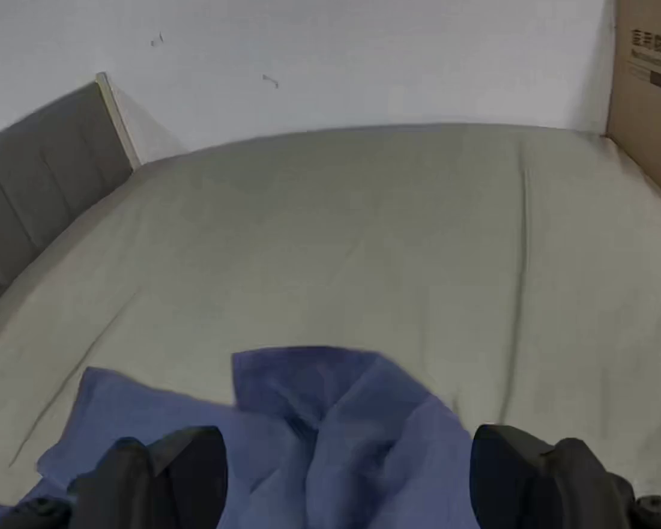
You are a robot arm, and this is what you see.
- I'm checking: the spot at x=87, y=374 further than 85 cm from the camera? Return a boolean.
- false
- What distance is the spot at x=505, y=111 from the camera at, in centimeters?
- I'd say 76.0 cm.
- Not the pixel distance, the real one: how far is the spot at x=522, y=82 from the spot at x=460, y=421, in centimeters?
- Estimated: 83.9 cm.
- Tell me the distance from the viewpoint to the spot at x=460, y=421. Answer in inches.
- It's 9.4 in away.
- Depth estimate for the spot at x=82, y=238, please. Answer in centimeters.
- I'd say 68.3 cm.
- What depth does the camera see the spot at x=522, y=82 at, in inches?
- Somewhere near 27.5 in.
